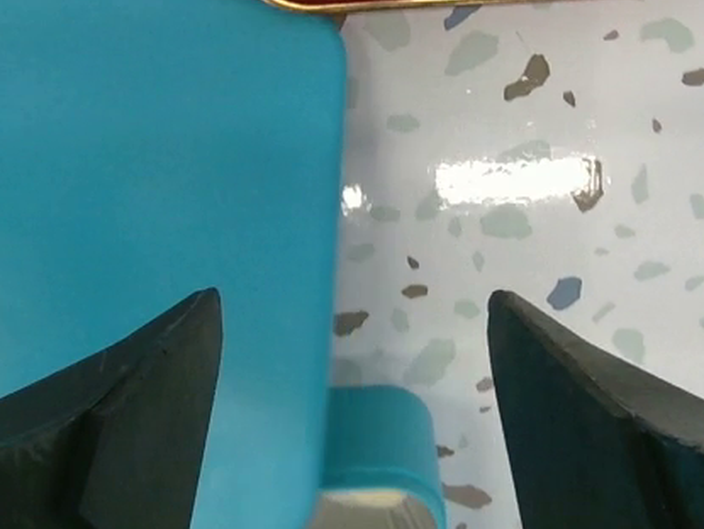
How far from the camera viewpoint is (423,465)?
24.9 centimetres

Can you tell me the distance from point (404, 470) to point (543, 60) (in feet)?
0.506

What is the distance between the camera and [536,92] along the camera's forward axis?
0.778 ft

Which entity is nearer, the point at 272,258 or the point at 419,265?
the point at 272,258

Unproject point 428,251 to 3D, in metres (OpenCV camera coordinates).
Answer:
(0.030, -0.005, 0.263)

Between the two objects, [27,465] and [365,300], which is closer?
[27,465]

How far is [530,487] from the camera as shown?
11.6 centimetres

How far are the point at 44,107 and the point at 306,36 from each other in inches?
3.48

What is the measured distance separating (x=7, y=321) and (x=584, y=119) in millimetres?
210

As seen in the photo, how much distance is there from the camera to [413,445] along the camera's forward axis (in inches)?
10.09

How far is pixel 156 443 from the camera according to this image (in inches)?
4.12

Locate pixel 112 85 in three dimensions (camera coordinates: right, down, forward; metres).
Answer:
(-0.078, -0.058, 0.215)

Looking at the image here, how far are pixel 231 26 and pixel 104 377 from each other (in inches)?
6.10

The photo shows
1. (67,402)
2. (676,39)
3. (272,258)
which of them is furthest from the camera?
(676,39)

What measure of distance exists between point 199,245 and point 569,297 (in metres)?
0.150

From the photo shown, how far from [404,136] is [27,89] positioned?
129 millimetres

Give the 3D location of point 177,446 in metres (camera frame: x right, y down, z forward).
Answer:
(-0.030, 0.031, 0.117)

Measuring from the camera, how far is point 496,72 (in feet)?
0.770

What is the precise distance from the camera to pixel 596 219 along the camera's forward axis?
0.841 ft

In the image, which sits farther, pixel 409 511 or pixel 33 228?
pixel 409 511

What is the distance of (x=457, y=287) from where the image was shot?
26.9 centimetres

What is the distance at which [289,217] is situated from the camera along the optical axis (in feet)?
0.685

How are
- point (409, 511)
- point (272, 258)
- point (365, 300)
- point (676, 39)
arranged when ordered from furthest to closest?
1. point (409, 511)
2. point (365, 300)
3. point (676, 39)
4. point (272, 258)
